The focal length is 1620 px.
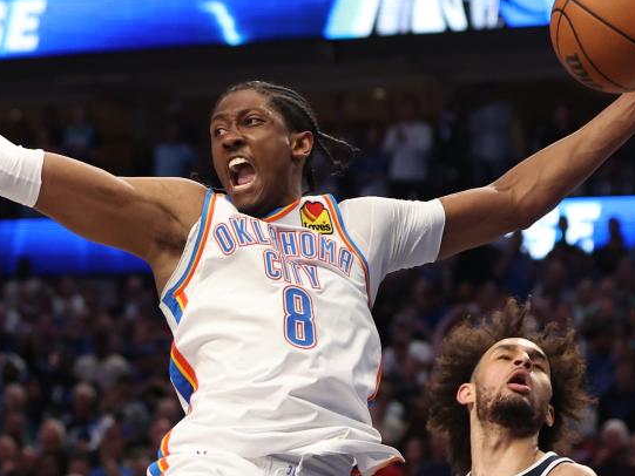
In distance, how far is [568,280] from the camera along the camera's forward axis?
46.0ft

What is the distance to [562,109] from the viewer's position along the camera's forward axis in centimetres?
1637

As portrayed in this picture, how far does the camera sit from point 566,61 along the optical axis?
4948mm

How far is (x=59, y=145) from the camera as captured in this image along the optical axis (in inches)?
726

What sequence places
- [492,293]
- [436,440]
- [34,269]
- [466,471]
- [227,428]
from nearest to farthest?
1. [227,428]
2. [466,471]
3. [436,440]
4. [492,293]
5. [34,269]

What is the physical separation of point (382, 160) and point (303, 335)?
12578mm

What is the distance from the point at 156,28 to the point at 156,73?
773 mm

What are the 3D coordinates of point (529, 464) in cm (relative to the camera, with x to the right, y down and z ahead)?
(61, 65, 469)

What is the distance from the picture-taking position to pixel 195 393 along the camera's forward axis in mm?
4223

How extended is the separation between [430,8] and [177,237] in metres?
12.8

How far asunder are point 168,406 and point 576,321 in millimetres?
3304

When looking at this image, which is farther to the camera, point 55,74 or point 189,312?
point 55,74

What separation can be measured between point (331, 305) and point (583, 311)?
29.7 feet

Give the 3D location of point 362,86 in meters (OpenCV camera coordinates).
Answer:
(0.56, -1.92, 20.54)

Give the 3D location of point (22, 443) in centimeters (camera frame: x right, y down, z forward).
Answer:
(-239, 167, 1303)

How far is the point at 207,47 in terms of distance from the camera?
59.4 feet

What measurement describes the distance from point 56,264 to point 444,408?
13.6m

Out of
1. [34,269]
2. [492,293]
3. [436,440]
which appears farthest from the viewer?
[34,269]

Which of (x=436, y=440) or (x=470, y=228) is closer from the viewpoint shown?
(x=470, y=228)

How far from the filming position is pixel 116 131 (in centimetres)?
2163

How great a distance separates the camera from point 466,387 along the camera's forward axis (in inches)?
195

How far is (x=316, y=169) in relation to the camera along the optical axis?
5.17 metres

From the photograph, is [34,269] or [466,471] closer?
[466,471]
